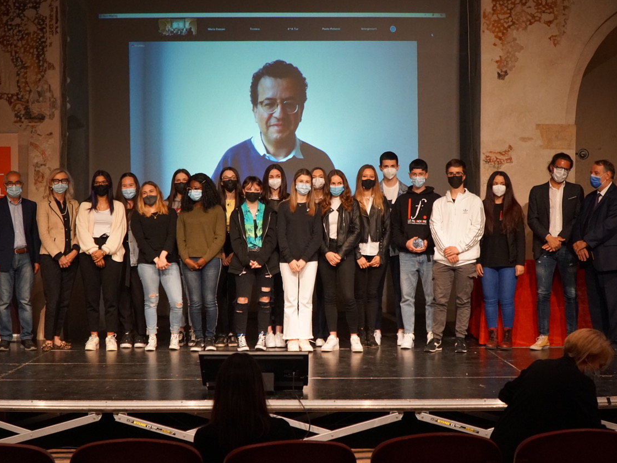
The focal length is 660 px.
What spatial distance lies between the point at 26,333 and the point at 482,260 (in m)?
4.18

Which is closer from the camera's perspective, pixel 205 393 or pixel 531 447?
pixel 531 447

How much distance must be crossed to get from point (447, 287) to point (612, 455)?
3.17 meters

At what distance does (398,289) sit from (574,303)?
152cm

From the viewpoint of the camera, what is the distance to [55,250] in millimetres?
5877

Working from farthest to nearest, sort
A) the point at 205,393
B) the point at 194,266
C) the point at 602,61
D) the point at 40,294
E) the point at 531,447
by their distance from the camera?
the point at 602,61, the point at 40,294, the point at 194,266, the point at 205,393, the point at 531,447

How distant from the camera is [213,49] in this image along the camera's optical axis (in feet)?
24.0

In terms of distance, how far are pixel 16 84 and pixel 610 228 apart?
6.02 meters

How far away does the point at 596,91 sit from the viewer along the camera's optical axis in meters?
8.70

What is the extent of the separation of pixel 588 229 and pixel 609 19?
111 inches

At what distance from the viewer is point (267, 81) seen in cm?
733

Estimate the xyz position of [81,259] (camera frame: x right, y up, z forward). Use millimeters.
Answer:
(-2017, -244, 5841)

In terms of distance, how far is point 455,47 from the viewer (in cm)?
738

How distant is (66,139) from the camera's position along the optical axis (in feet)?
23.3

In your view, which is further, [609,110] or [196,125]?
[609,110]

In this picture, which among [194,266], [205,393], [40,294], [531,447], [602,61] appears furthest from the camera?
[602,61]

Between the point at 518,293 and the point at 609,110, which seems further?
the point at 609,110

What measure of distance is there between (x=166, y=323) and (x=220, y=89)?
268 cm

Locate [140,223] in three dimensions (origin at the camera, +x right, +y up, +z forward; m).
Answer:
(-1.47, 0.07, 5.76)

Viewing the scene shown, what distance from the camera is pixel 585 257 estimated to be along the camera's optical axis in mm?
5644

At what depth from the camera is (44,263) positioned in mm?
5919

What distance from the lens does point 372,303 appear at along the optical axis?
5823 millimetres

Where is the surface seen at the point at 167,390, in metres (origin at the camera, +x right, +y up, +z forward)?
(-0.94, -1.05, 4.38)
